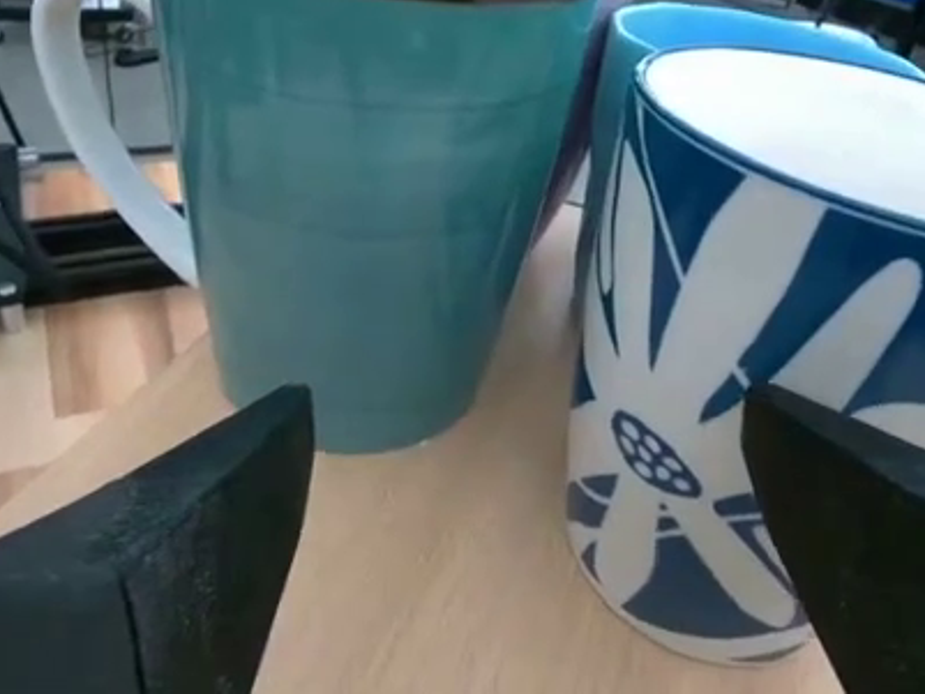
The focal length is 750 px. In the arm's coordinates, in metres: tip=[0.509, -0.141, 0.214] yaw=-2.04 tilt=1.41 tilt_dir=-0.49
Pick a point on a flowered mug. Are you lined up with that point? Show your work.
Flowered mug: at (866, 328)
Going straight down, the gripper lands at: (480, 681)
Gap right in the image ~ 0.040 m
Gap up in the image ~ -0.002 m
Image right, in the arm's axes = (cos(yaw), sin(yaw)) = (cos(-2.04), sin(-2.04)) = (-0.452, -0.892)
Image up, in the arm's axes = (-sin(yaw), cos(yaw)) = (0.892, -0.452)
Move = gap right * image right + gap up * image up = 0.040 * (-0.452, -0.892) + (-0.002) * (0.892, -0.452) = (-0.020, -0.035) m
Goal = tip + move = (0.509, -0.141) + (-0.020, -0.035) = (0.489, -0.176) m
Length of the move = sqrt((-0.020)**2 + (-0.035)**2) = 0.040 m
Lined up (within 0.02 m)? 0.040 >= 0.02, so no
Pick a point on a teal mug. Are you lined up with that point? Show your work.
Teal mug: at (361, 167)
Going straight down, the gripper lands at: (480, 681)
Gap right in the image ~ -0.034 m
Gap up in the image ~ 0.053 m
Image right, in the arm's axes = (cos(yaw), sin(yaw)) = (cos(-2.04), sin(-2.04)) = (-0.452, -0.892)
Image up, in the arm's axes = (-sin(yaw), cos(yaw)) = (0.892, -0.452)
Move = gap right * image right + gap up * image up = -0.034 * (-0.452, -0.892) + 0.053 * (0.892, -0.452) = (0.063, 0.006) m
Goal = tip + move = (0.509, -0.141) + (0.063, 0.006) = (0.572, -0.135) m
Length of the move = sqrt(0.063**2 + 0.006**2) = 0.063 m
Lined up (within 0.02 m)? 0.063 >= 0.02, so no
